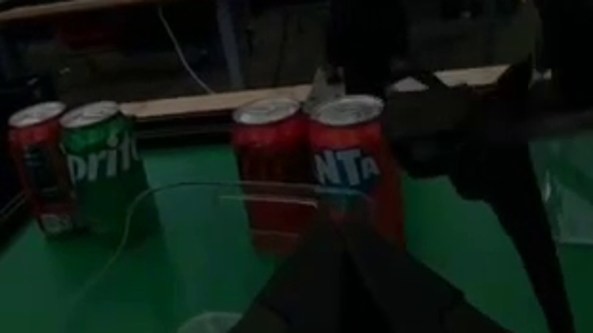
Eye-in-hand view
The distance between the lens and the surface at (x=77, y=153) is 540mm.
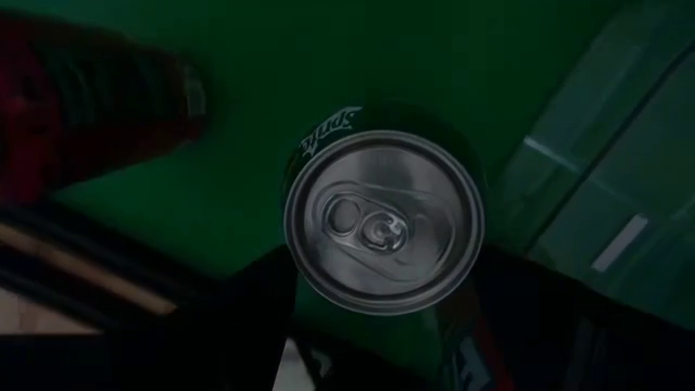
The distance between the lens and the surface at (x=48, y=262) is 255mm.
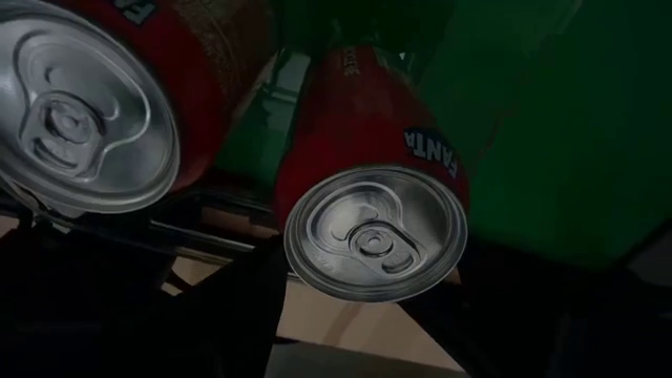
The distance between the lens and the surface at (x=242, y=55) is 101mm.
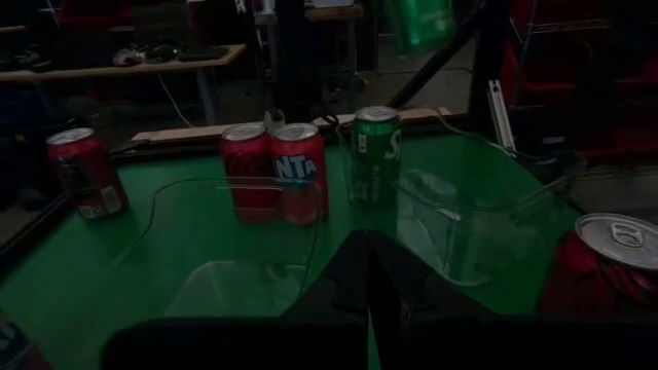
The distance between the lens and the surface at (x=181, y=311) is 336mm.
